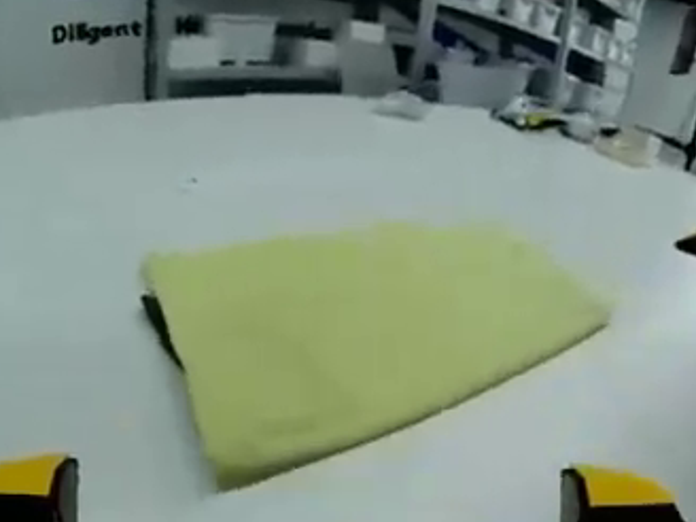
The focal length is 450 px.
Q1. Which is at a greater distance from the camera, the spot at pixel (151, 35) or the spot at pixel (531, 306)?
A1. spot at pixel (151, 35)

Q2. Please compute the straight-line distance between the spot at pixel (145, 293) and the spot at pixel (531, 306). Measure in centimeters. Digits only.
A2. 32.0

Q3. By what amount is the spot at pixel (542, 88) deeper than the spot at pixel (145, 293)? Measure in centimeters. Digits only.
A3. 309.8

Q4. Say the depth of the spot at pixel (143, 130). Measure in centimeters. Digits only.
A4. 71.7

Q5. Of the spot at pixel (253, 336) and the spot at pixel (83, 416), which lies nearer to the camera?
A5. spot at pixel (83, 416)

